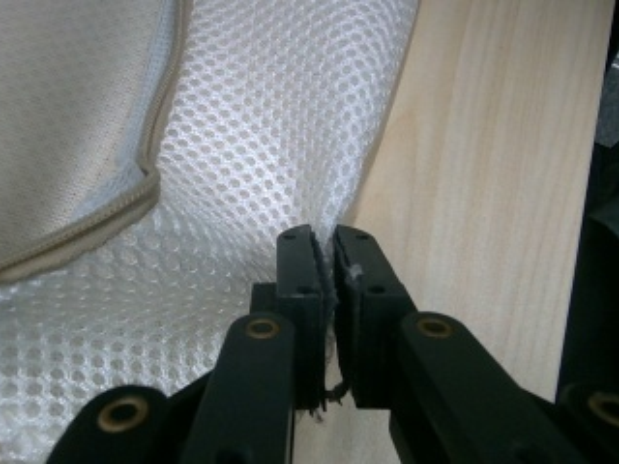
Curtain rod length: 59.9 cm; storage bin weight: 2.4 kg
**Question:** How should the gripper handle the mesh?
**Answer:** Pinch it firmly but pull gently, so the mesh doesn't snag or tear.

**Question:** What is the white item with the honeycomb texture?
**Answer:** It is a piece of mesh fabric, apparently part of a zippered bag or cover.

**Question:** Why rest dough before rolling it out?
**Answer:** Resting relaxes the gluten, so the dough rolls out more easily without springing back.

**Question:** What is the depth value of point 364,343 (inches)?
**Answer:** 3.0 in.

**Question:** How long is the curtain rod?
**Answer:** 59.9 cm

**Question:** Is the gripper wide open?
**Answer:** No, it's nearly closed.

